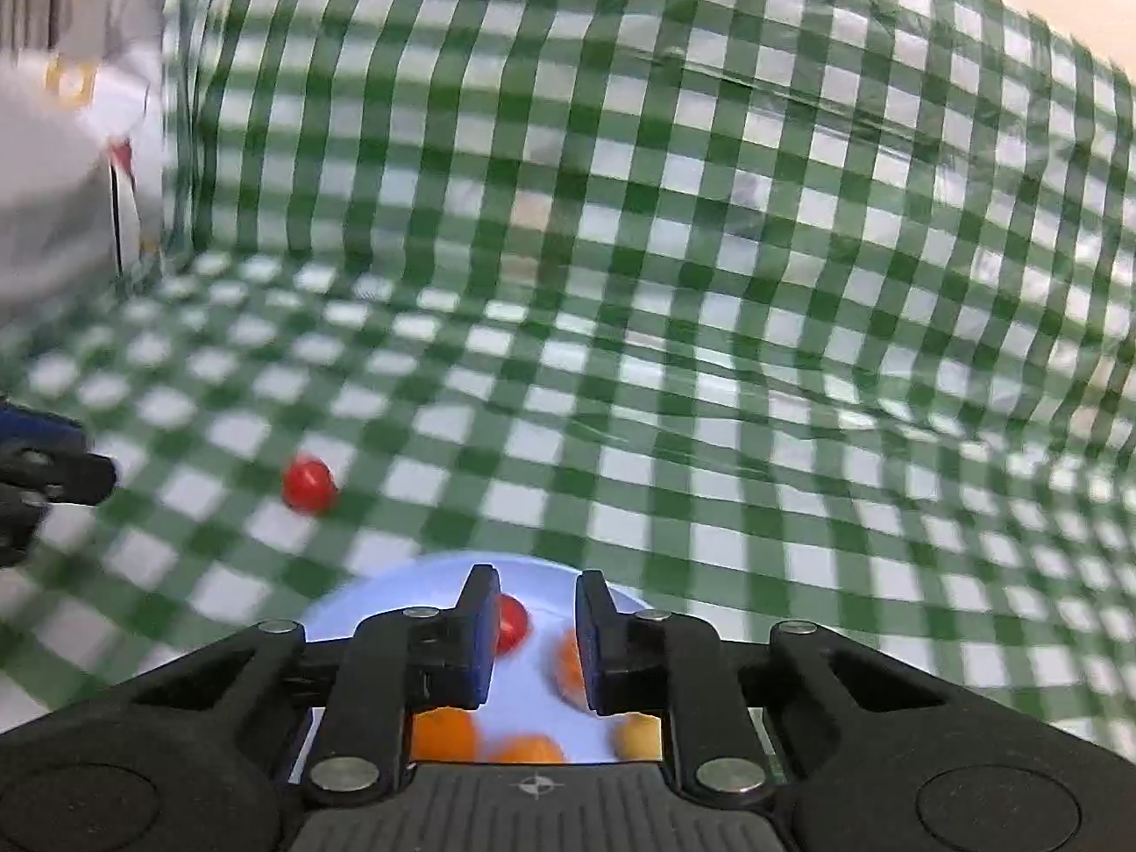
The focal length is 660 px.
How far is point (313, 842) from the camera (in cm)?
4.6
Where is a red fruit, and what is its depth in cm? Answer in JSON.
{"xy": [308, 486], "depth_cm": 35.0}
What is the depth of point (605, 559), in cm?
35.8
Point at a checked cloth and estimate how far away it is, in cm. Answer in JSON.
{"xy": [687, 244], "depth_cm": 54.8}
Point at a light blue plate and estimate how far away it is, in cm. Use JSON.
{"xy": [522, 703], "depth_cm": 27.6}
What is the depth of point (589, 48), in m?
0.485
